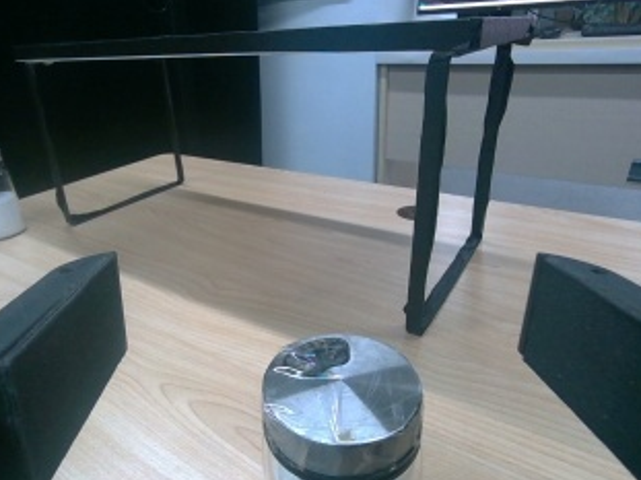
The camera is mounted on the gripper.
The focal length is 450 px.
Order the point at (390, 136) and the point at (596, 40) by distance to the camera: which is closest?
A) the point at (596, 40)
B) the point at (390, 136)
A
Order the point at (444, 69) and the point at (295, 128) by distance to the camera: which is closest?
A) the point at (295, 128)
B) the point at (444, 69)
B
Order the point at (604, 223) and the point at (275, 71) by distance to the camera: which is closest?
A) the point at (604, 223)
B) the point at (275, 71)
A
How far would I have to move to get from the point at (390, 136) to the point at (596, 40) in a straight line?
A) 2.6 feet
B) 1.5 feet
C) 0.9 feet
A
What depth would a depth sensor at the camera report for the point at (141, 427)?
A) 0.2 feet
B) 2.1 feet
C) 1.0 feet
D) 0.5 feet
C
